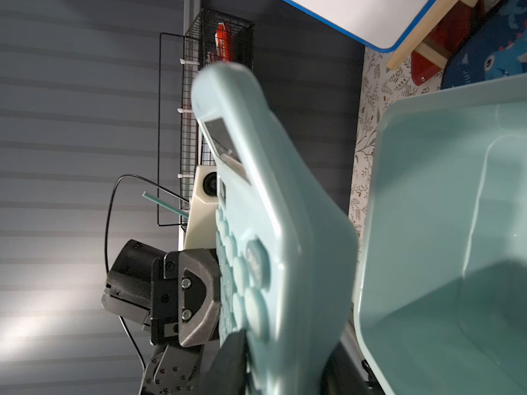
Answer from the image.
<question>how far left or right do the fingers have to go to be in line with the pale teal storage box at (521,313)
(in cm)</question>
<answer>21.2 cm to the right.</answer>
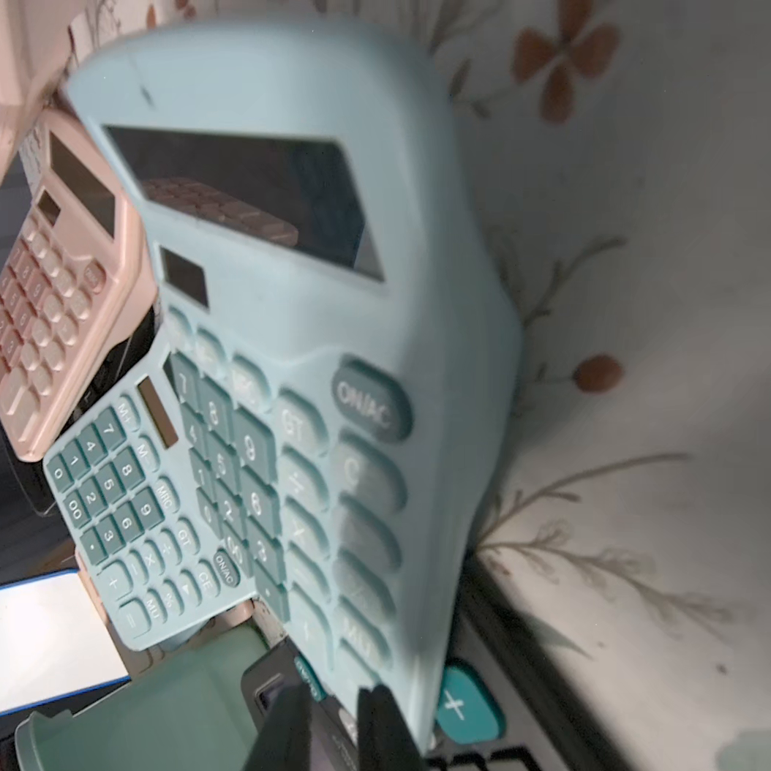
<question>how far left or right do the fingers have to go to be in line with the teal calculator at (279,467)
(in cm)</question>
<answer>1.5 cm to the left.</answer>
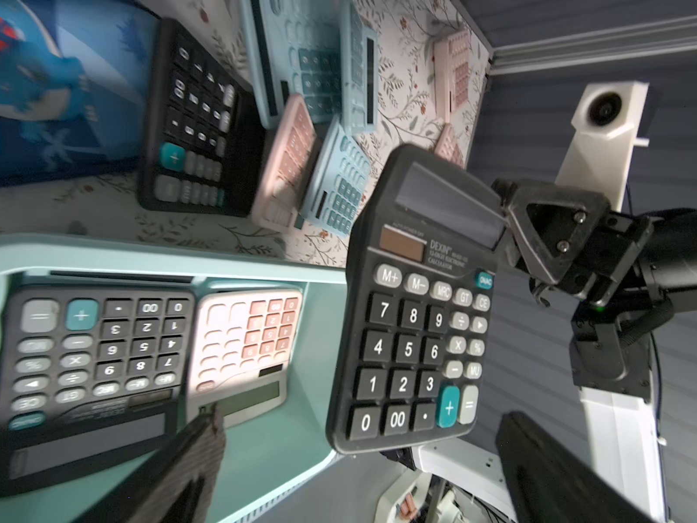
<question>how far left or right do the fingers have to go to be in line with the black calculator at (428,229)
(in cm)</question>
<answer>3.9 cm to the right.</answer>
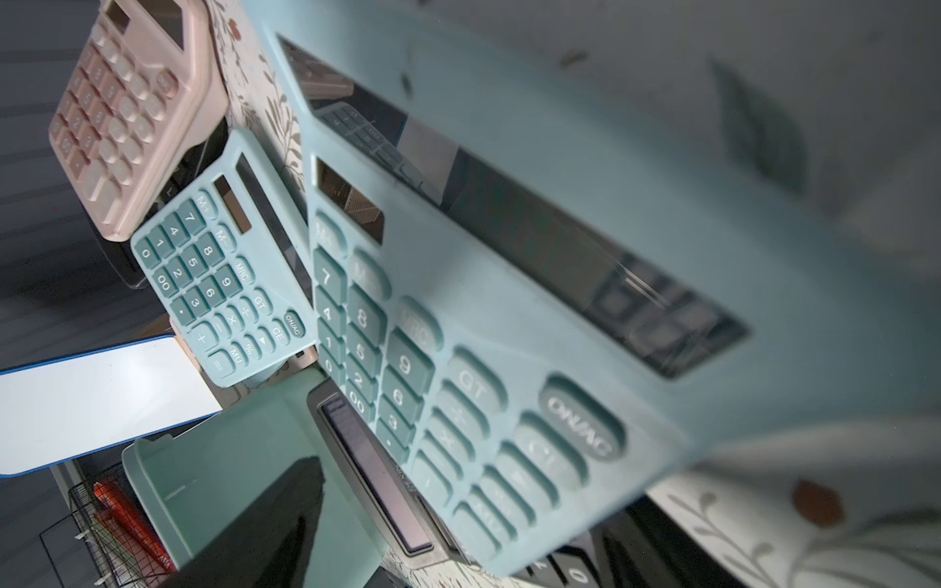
<question>how far left or right do the fingers have to go to be in line with the calculator at (217,248)
(in cm)</question>
<answer>15.7 cm to the left.</answer>
